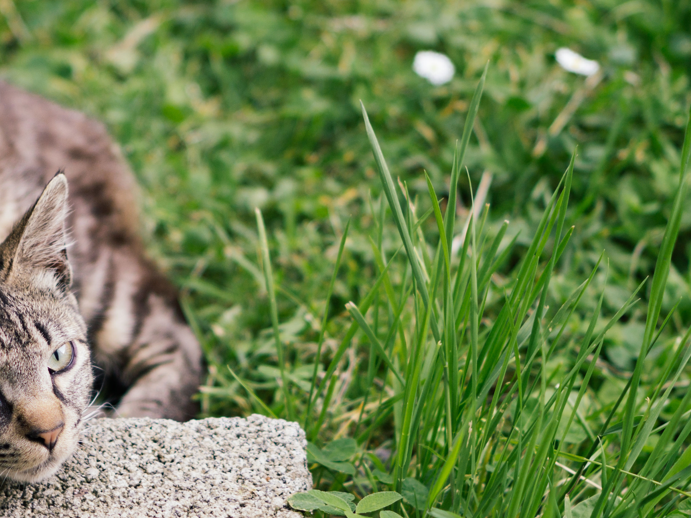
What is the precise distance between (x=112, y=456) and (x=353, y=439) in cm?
59

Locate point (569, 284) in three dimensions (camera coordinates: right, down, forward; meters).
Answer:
(0.72, 0.08, 3.01)

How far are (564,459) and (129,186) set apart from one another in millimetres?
1776

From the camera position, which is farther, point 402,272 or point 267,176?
point 267,176

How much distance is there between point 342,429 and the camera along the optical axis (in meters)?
2.47

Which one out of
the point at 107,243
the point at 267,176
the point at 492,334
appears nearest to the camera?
the point at 492,334

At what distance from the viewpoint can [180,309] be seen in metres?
3.00

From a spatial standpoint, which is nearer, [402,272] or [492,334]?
[492,334]

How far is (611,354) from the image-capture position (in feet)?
9.35

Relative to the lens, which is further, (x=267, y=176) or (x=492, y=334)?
(x=267, y=176)

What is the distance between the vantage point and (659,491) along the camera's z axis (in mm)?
1855

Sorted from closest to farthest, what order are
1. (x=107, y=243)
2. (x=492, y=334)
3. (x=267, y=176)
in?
(x=492, y=334) → (x=107, y=243) → (x=267, y=176)

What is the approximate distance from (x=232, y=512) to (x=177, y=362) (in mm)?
899

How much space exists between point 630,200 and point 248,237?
4.47 ft

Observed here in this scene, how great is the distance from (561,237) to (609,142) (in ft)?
4.49

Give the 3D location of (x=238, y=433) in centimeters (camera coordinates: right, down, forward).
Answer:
(-26, 42, 213)

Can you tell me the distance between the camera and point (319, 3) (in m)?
4.21

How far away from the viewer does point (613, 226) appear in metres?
3.27

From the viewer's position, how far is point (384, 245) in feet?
10.2

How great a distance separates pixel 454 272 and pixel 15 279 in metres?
1.25

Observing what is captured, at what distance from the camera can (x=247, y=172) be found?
11.8ft

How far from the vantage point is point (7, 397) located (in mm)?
1932

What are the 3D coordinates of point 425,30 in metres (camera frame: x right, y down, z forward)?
(0.34, -0.99, 3.89)
